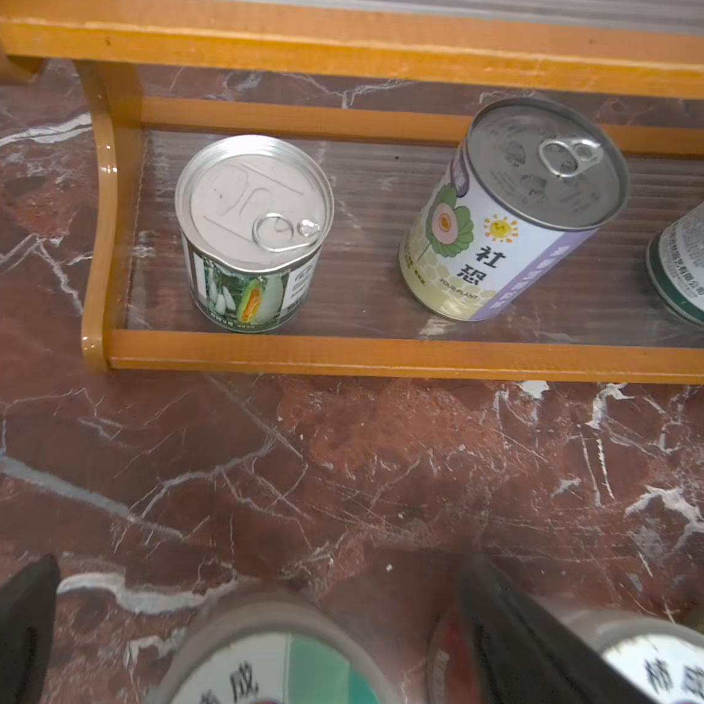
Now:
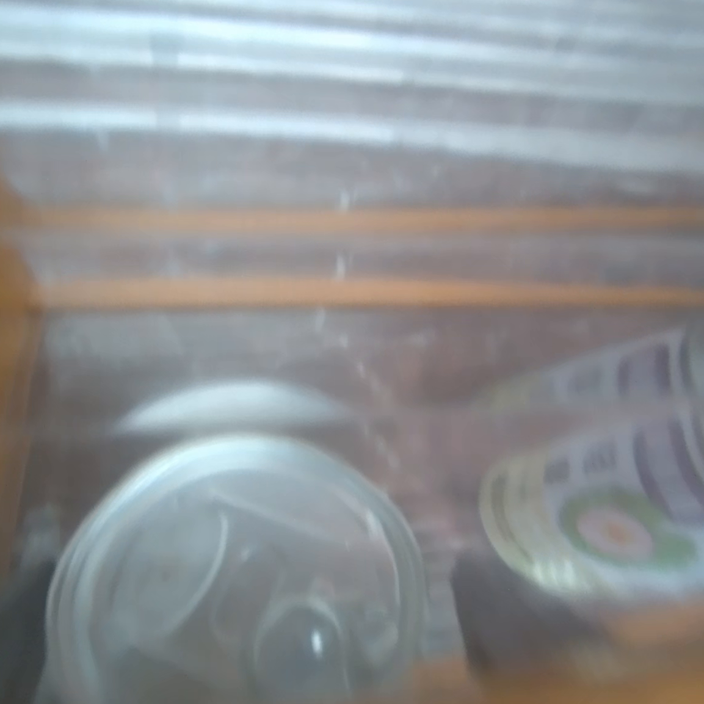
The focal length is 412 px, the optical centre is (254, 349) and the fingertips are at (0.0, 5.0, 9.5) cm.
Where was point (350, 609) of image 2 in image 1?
[294, 213]
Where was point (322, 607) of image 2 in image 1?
[283, 211]
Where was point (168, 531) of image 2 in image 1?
[220, 176]
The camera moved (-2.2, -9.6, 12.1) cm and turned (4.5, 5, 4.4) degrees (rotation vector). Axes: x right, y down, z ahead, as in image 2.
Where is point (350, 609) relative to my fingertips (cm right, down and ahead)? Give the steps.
In image 1: (294, 213)
Lens distortion: small, but non-square pixels can throw off triangulation
Depth by eye ~ 8.4 cm
Right of the camera ~ 2.0 cm
Down from the camera ~ 5.0 cm
Offset = (right, down, depth) - fingertips = (2.0, 5.0, 8.4) - (0.0, 5.0, 9.5) = (2.0, 0.0, -1.1) cm
Between the fingers? yes
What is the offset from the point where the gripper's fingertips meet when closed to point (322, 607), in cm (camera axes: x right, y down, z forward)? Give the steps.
In image 1: (283, 211)
Lens distortion: small, but non-square pixels can throw off triangulation
Depth by eye ~ 8.3 cm
Right of the camera ~ 1.4 cm
Down from the camera ~ 4.9 cm
Offset = (right, down, depth) - fingertips = (1.4, 4.9, 8.3) - (0.0, 5.0, 9.5) = (1.4, -0.1, -1.2) cm
Between the fingers? yes
